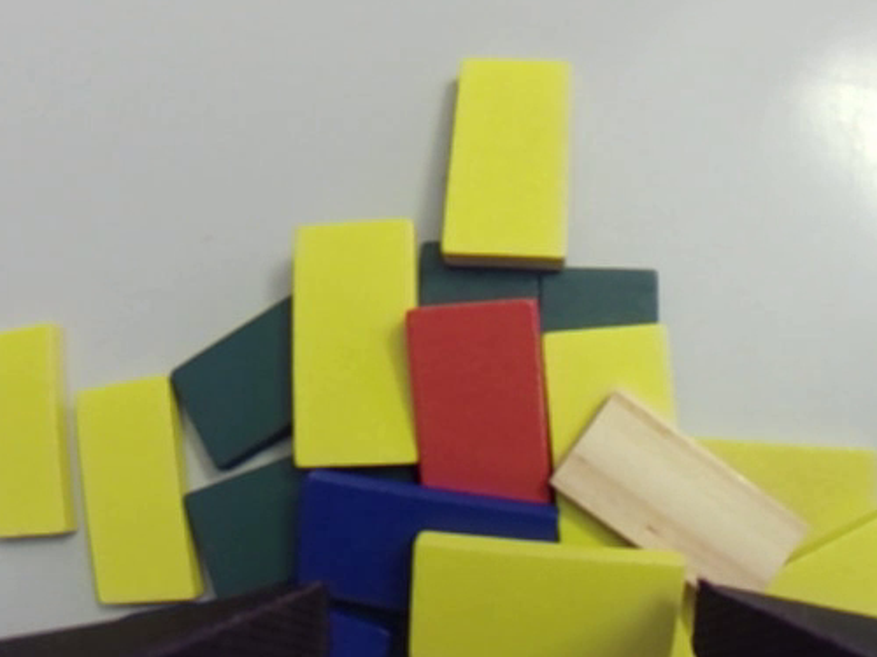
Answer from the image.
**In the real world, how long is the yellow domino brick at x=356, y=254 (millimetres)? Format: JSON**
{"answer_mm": 41}

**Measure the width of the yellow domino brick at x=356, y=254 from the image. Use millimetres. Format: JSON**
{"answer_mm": 19}

